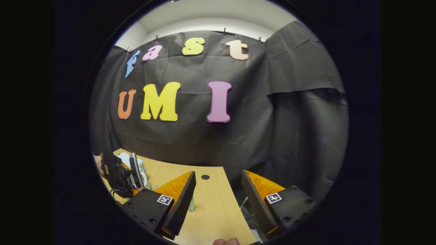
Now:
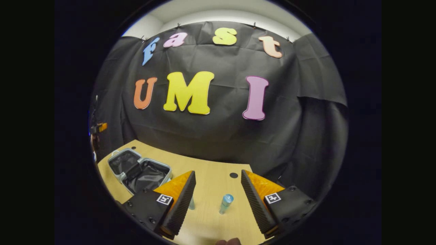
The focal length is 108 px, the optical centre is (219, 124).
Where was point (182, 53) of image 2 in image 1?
[156, 66]
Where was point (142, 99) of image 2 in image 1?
[124, 110]
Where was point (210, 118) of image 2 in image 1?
[179, 124]
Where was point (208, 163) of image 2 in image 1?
[182, 167]
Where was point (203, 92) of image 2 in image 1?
[171, 101]
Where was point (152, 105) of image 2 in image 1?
[132, 115]
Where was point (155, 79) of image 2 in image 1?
[134, 90]
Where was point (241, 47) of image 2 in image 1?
[208, 55]
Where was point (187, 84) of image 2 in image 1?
[158, 95]
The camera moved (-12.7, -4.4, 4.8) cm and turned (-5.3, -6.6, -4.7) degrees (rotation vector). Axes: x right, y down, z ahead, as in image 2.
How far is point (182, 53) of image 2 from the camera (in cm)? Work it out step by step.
Match in image 1: (156, 66)
Lens distortion: too large to triangulate
Estimated depth ~ 61.1 cm
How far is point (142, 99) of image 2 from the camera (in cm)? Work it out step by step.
Match in image 1: (124, 110)
Lens distortion: too large to triangulate
Estimated depth ~ 70.5 cm
